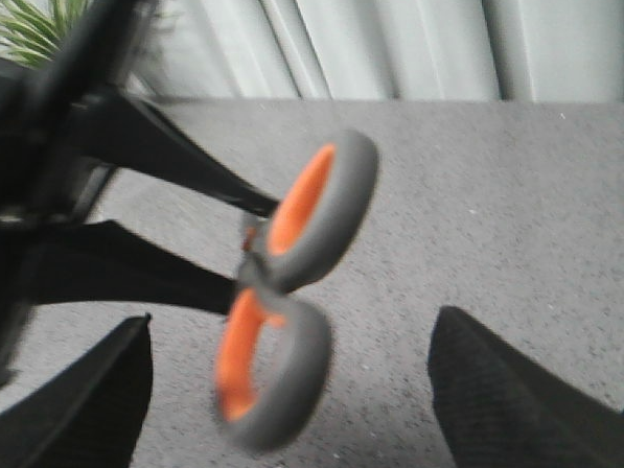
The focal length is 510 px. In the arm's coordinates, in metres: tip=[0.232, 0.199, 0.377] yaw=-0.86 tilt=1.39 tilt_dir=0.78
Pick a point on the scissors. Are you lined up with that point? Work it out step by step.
Scissors: at (295, 247)
Going straight down, the gripper lands at: (296, 348)
Gap right in the picture ≈ 0.004 m
Gap up in the picture ≈ 0.027 m
Picture right, in the arm's axes = (cos(yaw), sin(yaw)) = (cos(-0.86), sin(-0.86)) = (0.652, -0.758)
Picture up, in the arm's axes = (-sin(yaw), cos(yaw)) = (0.758, 0.652)
Move = gap right × picture right + gap up × picture up = 0.004 × (0.652, -0.758) + 0.027 × (0.758, 0.652) = (0.023, 0.015) m
Goal = tip + move = (0.232, 0.199) + (0.023, 0.015) = (0.255, 0.214) m
Length of the move = √(0.023² + 0.015²) = 0.027 m
Lined up (within 0.02 m)? 0.027 ≥ 0.02, so no
